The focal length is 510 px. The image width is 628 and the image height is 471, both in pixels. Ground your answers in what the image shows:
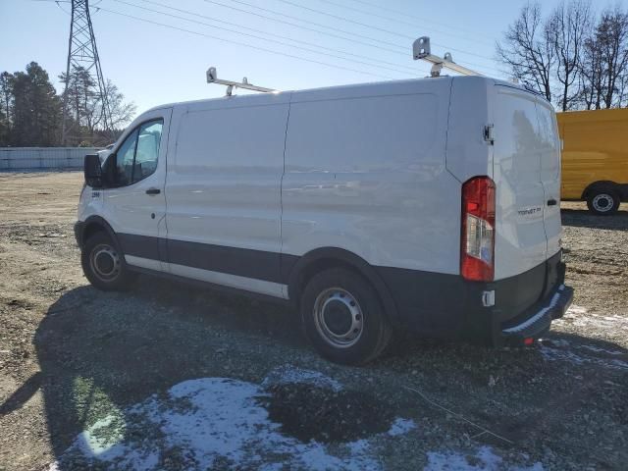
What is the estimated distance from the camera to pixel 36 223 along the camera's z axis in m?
12.5

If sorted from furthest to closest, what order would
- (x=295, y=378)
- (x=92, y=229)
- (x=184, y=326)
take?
(x=92, y=229), (x=184, y=326), (x=295, y=378)

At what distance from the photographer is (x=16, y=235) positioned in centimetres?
1068

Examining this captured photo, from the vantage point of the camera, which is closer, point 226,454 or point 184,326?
point 226,454

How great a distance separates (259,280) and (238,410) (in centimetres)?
143

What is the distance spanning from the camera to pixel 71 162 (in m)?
47.3

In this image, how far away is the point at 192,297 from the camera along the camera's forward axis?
19.8ft

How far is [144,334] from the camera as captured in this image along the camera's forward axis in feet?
16.1

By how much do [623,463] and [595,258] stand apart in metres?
6.18

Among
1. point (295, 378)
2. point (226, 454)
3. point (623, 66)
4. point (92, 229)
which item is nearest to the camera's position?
point (226, 454)

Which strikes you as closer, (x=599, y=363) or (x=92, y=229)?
(x=599, y=363)

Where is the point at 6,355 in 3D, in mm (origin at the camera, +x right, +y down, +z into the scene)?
(-2703, 1056, 4445)

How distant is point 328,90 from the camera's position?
13.3 ft

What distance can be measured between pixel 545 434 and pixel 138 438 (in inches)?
98.8

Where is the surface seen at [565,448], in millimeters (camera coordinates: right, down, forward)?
(1475, 1251, 2965)

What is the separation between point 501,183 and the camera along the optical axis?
3.38 metres

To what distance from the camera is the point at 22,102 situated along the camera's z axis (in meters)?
62.7

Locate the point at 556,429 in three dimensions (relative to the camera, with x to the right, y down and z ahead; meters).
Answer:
(1.52, 1.22, 3.18)

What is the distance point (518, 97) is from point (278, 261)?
231 cm

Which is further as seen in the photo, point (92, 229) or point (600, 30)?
point (600, 30)

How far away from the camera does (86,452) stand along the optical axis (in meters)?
2.98

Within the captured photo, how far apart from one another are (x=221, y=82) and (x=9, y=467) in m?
3.95

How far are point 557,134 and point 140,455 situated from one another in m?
4.25
